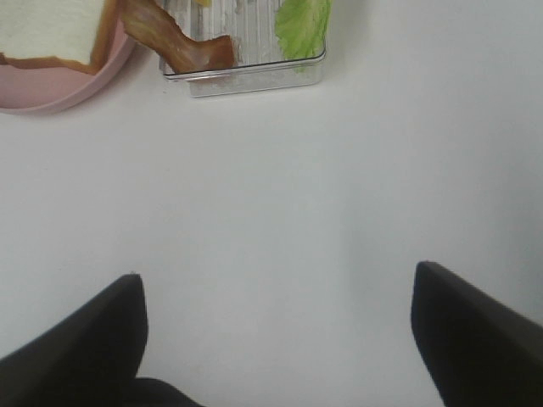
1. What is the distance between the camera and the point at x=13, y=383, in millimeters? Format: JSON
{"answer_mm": 70}
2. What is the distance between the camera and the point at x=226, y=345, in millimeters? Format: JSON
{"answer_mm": 322}
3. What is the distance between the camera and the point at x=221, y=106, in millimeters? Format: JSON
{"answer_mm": 364}
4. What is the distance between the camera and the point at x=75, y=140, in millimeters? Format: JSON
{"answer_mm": 378}
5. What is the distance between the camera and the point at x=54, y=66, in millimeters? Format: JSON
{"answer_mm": 390}
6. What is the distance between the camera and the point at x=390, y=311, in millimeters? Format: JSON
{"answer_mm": 309}
